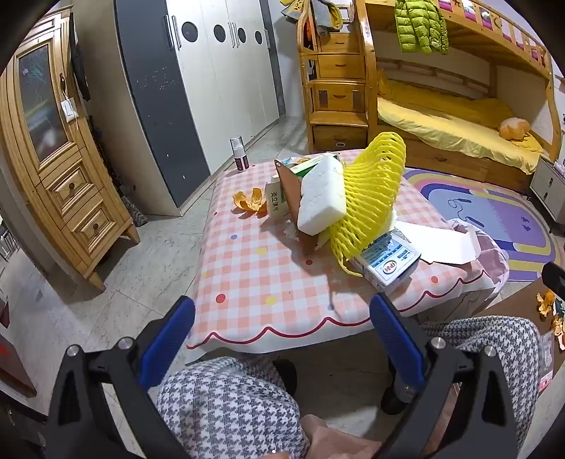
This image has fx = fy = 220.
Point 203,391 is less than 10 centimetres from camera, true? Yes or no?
No.
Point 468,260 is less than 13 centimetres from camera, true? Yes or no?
No.
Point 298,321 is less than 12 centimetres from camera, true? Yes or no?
No.
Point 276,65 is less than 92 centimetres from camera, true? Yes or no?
No.
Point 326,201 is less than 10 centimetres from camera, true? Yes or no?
No.
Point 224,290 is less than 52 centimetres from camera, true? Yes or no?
Yes.
